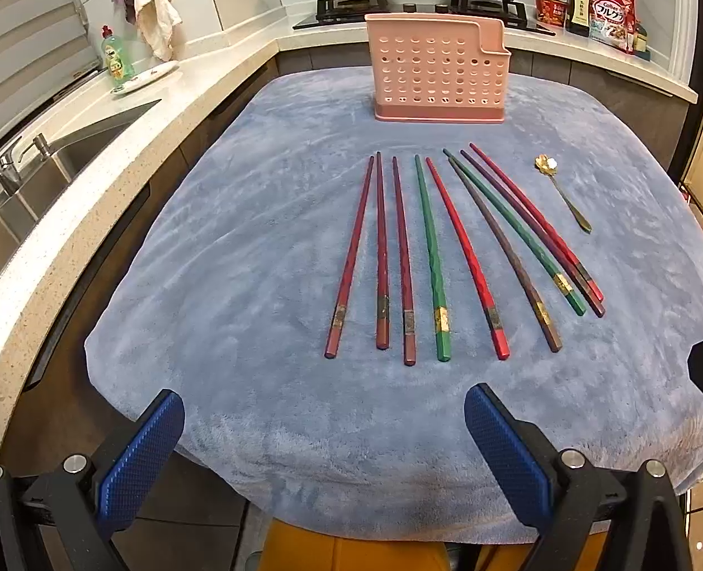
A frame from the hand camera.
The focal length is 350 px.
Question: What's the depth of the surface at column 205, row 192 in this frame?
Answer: The range from the camera to the surface at column 205, row 192 is 36.1 centimeters.

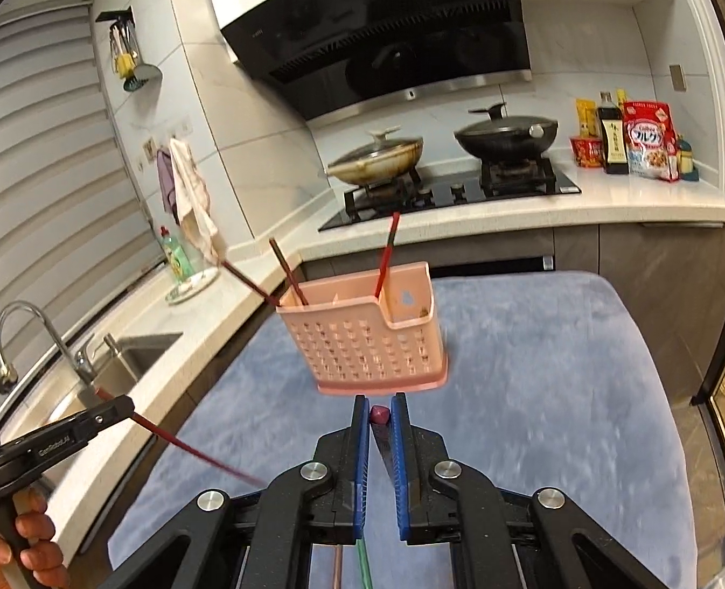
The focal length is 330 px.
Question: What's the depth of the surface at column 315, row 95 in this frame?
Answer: The range from the camera to the surface at column 315, row 95 is 110.0 centimeters.

